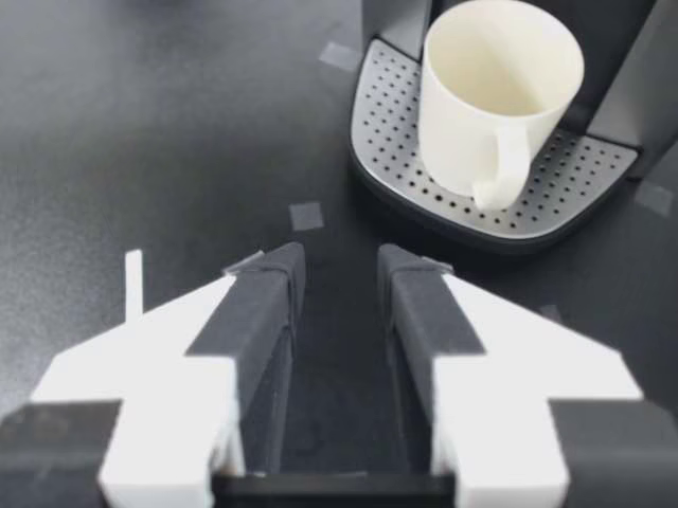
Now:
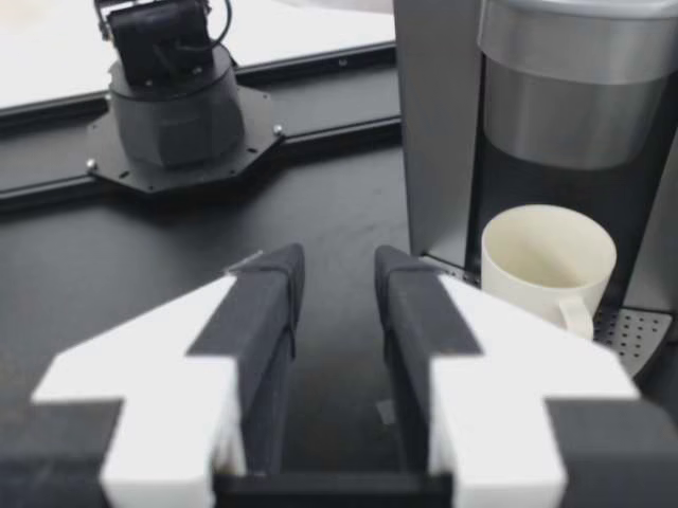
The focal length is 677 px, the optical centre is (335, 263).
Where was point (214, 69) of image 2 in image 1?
out of view
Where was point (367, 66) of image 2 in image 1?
out of view
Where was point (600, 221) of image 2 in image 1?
[581, 29]
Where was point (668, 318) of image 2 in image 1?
[633, 154]
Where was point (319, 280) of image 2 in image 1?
[252, 51]
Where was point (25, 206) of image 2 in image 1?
out of view
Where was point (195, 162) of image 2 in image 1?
out of view
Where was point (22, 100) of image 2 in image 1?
out of view
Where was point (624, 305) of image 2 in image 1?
[587, 132]
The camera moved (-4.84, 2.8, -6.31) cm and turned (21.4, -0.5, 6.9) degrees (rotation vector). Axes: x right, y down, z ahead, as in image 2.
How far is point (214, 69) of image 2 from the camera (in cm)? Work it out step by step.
Match in image 1: out of view, so can't triangulate
Depth ≈ 66.6 cm
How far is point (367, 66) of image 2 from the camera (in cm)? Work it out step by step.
Match in image 1: out of view, so can't triangulate
Depth ≈ 84.3 cm
